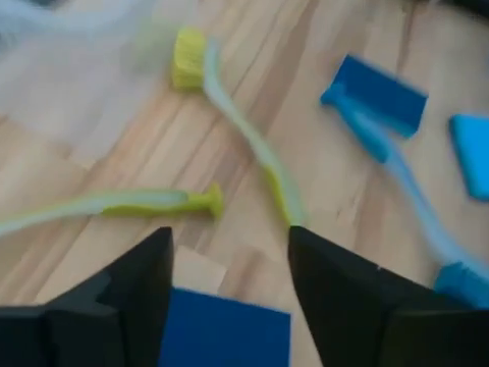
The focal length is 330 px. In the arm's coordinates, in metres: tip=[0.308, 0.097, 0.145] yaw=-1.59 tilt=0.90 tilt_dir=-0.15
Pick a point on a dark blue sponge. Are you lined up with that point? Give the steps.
Dark blue sponge: at (226, 332)
Where the gripper would land if lowered vertically: (183, 318)
Error right in the image ≈ 0.031 m
Error up in the image ≈ -0.008 m
Image right, in the arm's axes = (cos(yaw), sin(yaw)) = (cos(-1.59), sin(-1.59)) = (-0.019, -1.000)
Image up, in the arm's axes = (-sin(yaw), cos(yaw)) = (1.000, -0.019)
Move = error right * image right + error up * image up = 0.031 * (-0.019, -1.000) + (-0.008) * (1.000, -0.019) = (-0.009, -0.031) m
Goal = tip + move = (0.308, 0.097) + (-0.009, -0.031) = (0.299, 0.066) m
Distance to move = sqrt((-0.009)^2 + (-0.031)^2) = 0.032 m
Lined up (within 0.02 m)? 0.032 >= 0.02, so no
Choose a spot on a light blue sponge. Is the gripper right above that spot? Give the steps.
Light blue sponge: at (484, 147)
Where the gripper would land if lowered vertically: (183, 318)
Error right in the image ≈ 0.323 m
Error up in the image ≈ 0.182 m
Image right, in the arm's axes = (cos(yaw), sin(yaw)) = (cos(-1.59), sin(-1.59)) = (-0.019, -1.000)
Image up, in the arm's axes = (-sin(yaw), cos(yaw)) = (1.000, -0.019)
Move = error right * image right + error up * image up = 0.323 * (-0.019, -1.000) + 0.182 * (1.000, -0.019) = (0.176, -0.326) m
Goal = tip + move = (0.308, 0.097) + (0.176, -0.326) = (0.484, -0.229) m
Distance to move = sqrt(0.176^2 + (-0.326)^2) = 0.370 m
Lined up (within 0.02 m)? 0.370 >= 0.02, so no
